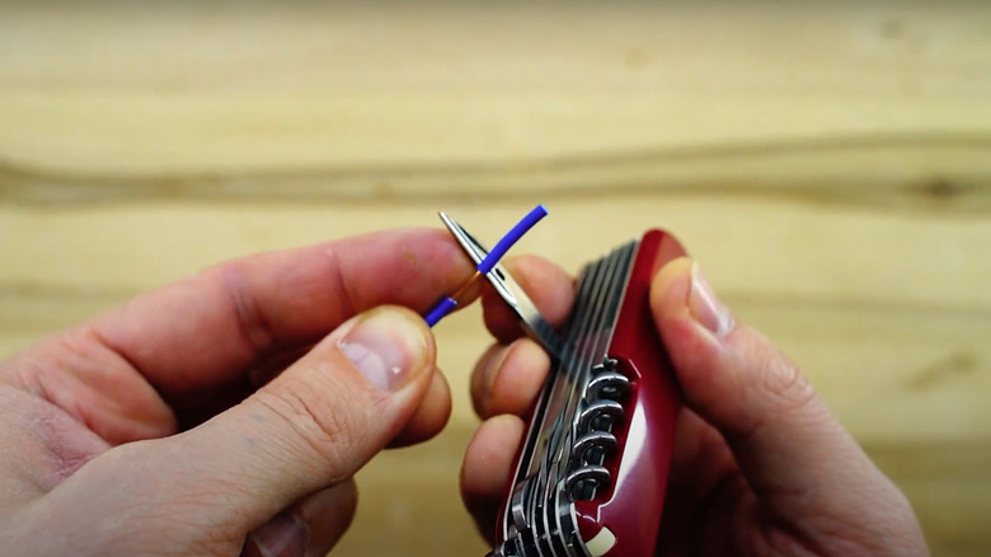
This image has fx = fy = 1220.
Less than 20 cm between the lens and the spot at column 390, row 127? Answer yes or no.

No.

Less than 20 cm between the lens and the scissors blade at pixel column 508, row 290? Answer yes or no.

No.

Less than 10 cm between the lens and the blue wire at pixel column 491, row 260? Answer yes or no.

No.

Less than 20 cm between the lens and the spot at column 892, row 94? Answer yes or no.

No.

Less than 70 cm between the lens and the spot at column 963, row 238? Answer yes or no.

Yes.

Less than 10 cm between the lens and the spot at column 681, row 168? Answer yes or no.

No.

